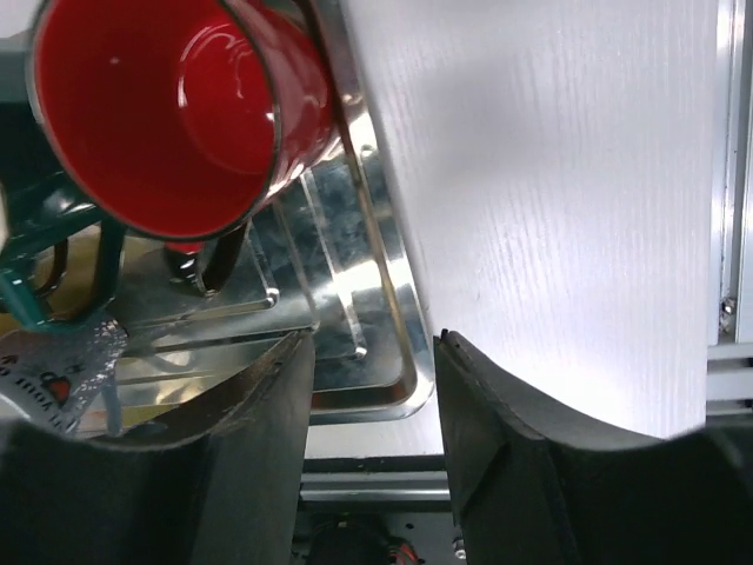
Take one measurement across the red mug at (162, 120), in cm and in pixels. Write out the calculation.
Physical span ≈ 10.8 cm
Edges: (38, 120), (333, 120)
Span in pixels = 333 - 38 = 295 px
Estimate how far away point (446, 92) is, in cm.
20.6
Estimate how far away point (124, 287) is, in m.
0.296
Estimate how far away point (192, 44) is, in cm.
20.3
